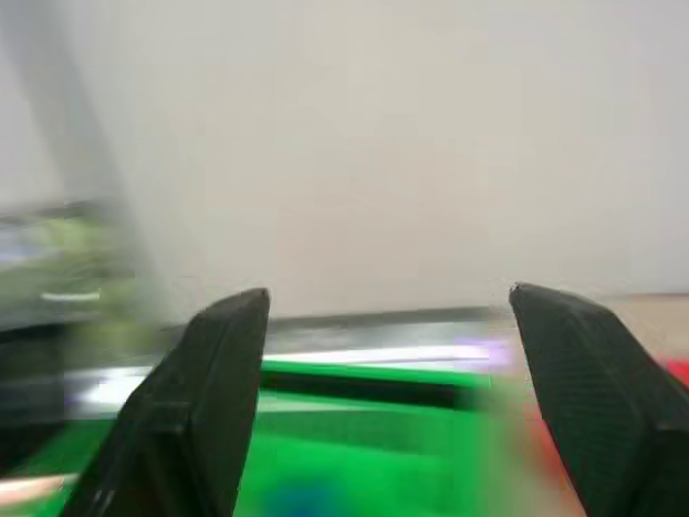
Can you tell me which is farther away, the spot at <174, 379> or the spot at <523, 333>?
The spot at <523, 333> is further.
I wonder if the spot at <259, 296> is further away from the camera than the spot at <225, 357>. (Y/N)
Y
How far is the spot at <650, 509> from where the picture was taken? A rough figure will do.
60mm or so.
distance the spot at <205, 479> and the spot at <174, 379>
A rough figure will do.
Roughly 15mm.
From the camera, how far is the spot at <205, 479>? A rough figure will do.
Estimated at 62mm.
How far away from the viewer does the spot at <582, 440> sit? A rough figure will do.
Approximately 70mm.
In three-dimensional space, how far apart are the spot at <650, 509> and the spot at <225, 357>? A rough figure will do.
Best guess: 67mm.
